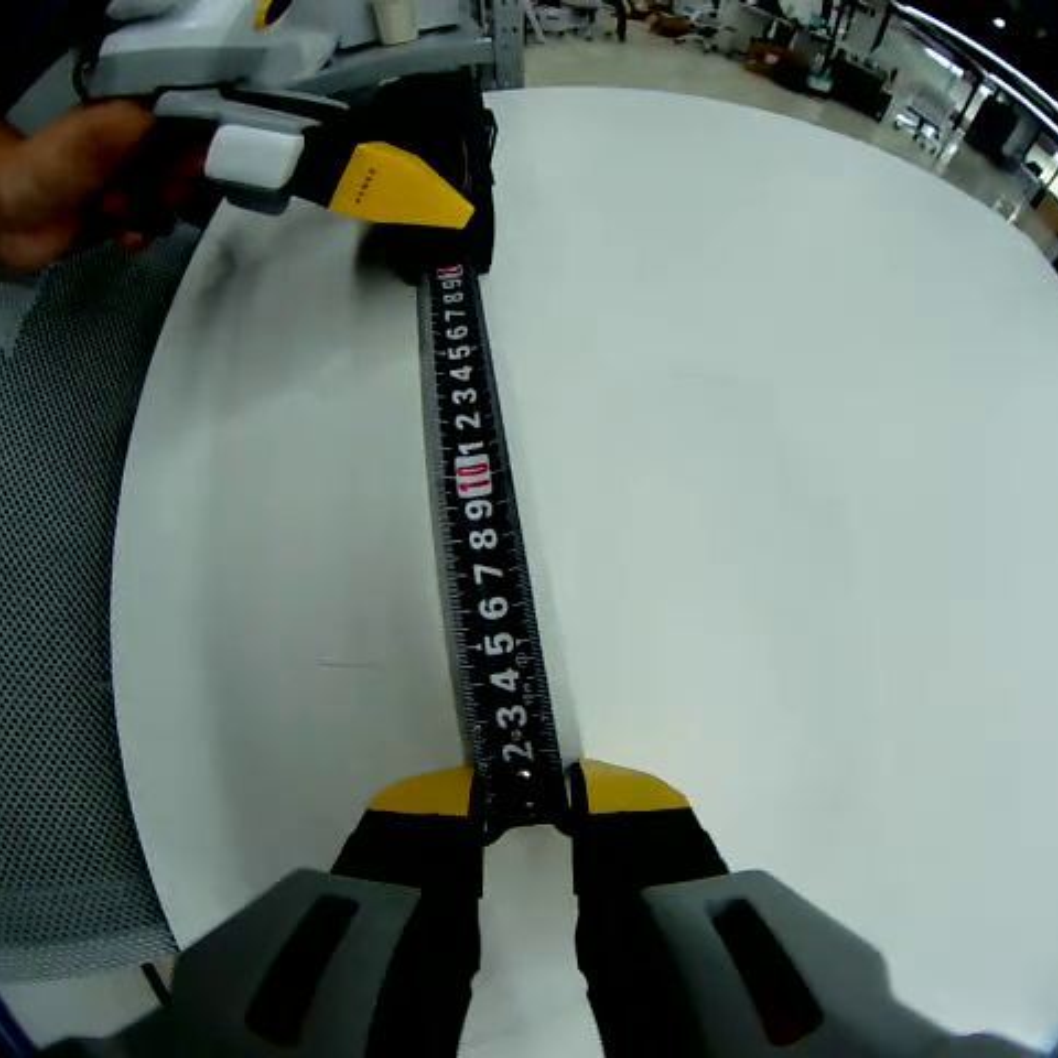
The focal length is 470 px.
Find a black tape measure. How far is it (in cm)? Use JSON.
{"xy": [490, 616], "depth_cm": 12.1}
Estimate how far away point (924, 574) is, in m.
0.142
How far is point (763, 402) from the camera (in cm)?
16.1
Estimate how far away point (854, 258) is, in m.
0.194
